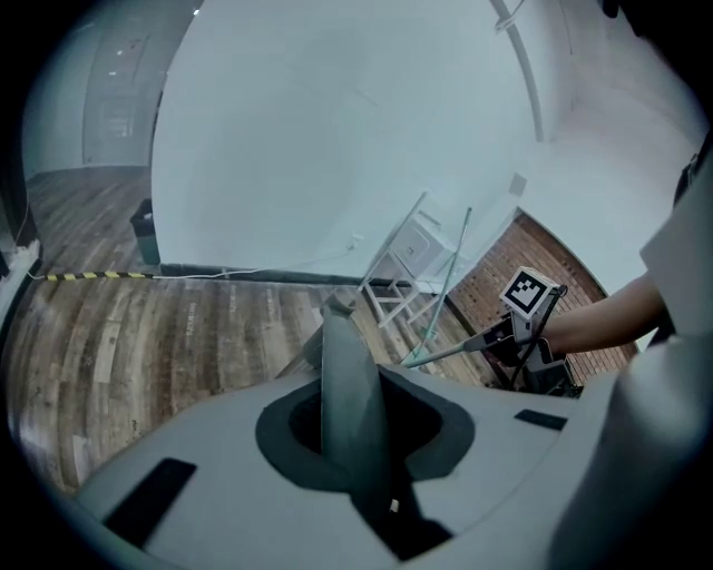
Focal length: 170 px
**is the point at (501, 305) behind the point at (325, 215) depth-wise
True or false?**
True

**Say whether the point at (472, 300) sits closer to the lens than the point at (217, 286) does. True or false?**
False

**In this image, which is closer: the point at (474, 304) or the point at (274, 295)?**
The nearer one is the point at (274, 295).

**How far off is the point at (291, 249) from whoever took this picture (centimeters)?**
Roughly 87.4 cm from the viewpoint.

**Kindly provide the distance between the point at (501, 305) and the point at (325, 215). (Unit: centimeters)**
It comes to 199.6 cm.

